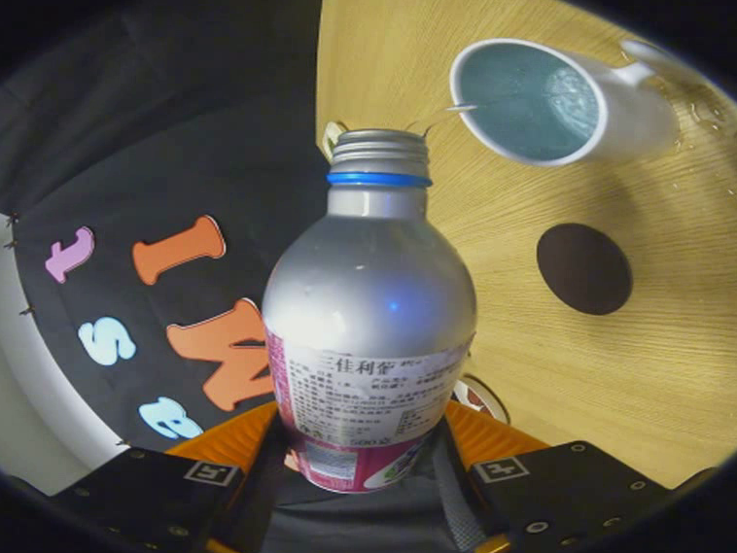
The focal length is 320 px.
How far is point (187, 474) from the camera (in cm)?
6.9
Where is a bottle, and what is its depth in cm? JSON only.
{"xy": [370, 295], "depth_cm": 7.6}
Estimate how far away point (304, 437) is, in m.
0.106
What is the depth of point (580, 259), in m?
0.159
